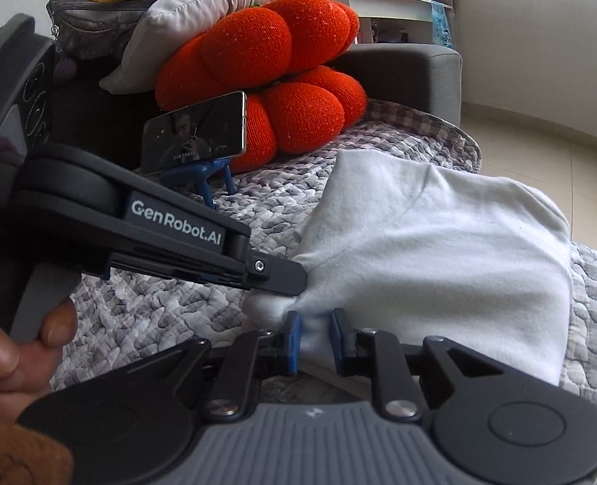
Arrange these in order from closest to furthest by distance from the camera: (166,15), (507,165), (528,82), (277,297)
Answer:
(277,297) → (166,15) → (507,165) → (528,82)

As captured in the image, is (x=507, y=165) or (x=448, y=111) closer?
(x=448, y=111)

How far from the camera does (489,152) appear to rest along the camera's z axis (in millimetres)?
1221

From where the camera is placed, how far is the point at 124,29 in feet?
1.290

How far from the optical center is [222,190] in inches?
15.72

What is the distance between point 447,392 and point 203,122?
1.150ft

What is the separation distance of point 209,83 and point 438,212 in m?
0.351

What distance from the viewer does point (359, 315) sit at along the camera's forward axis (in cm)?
14.7

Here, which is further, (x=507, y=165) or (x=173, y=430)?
(x=507, y=165)

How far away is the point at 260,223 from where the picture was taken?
282 mm

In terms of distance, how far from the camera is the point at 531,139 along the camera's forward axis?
4.195ft

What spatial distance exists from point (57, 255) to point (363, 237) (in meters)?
0.159

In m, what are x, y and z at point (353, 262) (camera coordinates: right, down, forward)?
(0.030, 0.011, 0.168)

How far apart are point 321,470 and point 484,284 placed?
12.9 centimetres

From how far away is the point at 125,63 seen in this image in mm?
409

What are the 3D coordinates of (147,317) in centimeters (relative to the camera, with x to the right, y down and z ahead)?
(-12.0, 5.9, 21.8)

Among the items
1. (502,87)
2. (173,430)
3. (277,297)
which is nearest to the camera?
(173,430)

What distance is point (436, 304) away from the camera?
0.137m

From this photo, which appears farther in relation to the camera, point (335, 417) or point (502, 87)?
point (502, 87)

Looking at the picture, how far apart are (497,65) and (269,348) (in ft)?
6.688

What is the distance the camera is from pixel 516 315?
0.389 ft

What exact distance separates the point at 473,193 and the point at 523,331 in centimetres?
11.1

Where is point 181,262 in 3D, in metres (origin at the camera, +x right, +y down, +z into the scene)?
(-0.040, 0.007, 0.099)
